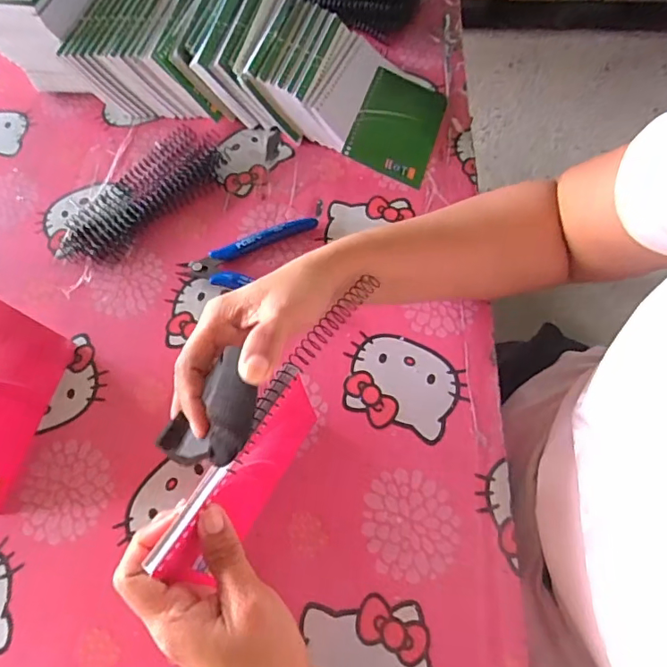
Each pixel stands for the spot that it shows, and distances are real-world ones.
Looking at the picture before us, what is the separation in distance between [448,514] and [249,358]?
7.20 inches

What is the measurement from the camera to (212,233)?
16.95 inches

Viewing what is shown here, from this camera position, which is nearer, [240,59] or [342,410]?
[342,410]

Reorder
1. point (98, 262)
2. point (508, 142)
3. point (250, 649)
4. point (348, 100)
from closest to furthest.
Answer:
point (250, 649) → point (98, 262) → point (348, 100) → point (508, 142)

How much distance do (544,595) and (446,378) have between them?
0.504 feet

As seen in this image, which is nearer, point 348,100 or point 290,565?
point 290,565

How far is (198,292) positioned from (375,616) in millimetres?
266

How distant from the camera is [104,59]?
1.474 feet

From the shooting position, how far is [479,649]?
1.012ft

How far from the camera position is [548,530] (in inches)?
13.17

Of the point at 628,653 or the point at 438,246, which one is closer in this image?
the point at 628,653

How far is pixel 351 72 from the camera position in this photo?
0.483 m

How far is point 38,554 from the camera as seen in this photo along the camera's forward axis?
0.319 m

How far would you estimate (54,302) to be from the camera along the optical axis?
1.315 ft

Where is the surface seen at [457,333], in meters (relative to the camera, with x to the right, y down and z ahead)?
(0.096, 0.000, 0.401)

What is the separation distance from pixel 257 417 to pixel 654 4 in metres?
2.259

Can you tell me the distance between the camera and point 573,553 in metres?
0.313

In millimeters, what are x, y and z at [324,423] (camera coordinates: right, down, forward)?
(-8, 64, 364)

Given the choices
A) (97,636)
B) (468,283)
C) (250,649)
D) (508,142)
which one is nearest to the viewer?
(250,649)

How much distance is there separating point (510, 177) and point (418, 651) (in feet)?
5.110

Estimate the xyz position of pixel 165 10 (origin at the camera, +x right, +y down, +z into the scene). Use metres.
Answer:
(-0.168, -0.324, 0.479)

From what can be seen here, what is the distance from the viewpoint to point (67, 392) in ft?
1.201

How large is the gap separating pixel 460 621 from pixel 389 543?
5.8 centimetres
